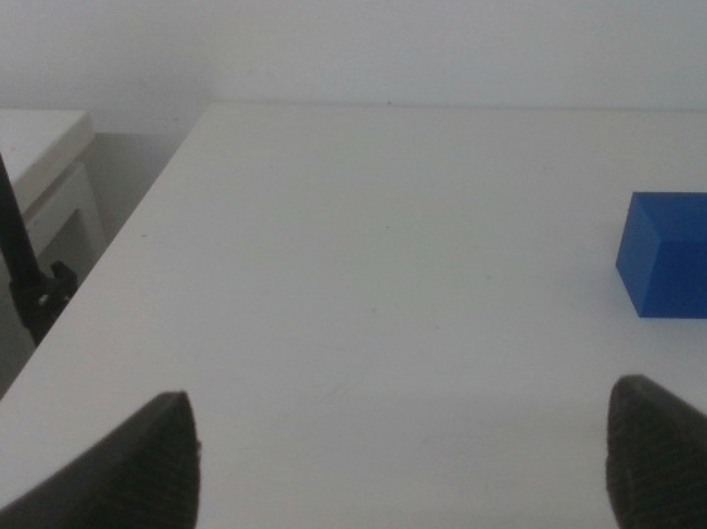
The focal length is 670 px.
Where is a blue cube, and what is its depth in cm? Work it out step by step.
Location: (689, 246)
Endpoints: (688, 192), (688, 318)
Span in pixels = 318 - 192 = 126 px
True span: about 6.8 cm
Distance from the camera = focal length * true span / span in pixels = 670 * 6.8 / 126 = 36.2 cm
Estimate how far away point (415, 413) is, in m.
0.308
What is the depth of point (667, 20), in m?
0.565
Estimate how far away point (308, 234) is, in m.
0.438
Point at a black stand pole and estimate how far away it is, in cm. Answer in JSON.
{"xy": [44, 292], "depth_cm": 46.2}
